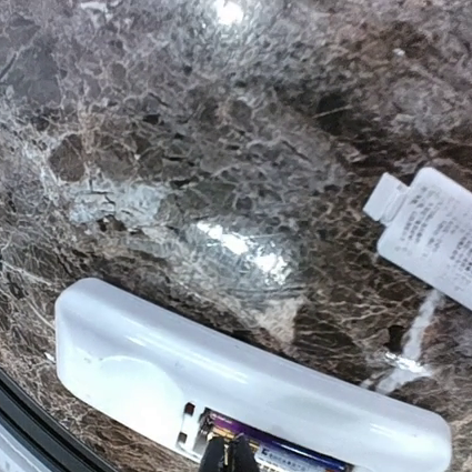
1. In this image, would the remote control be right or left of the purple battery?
left
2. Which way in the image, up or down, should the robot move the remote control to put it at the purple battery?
down
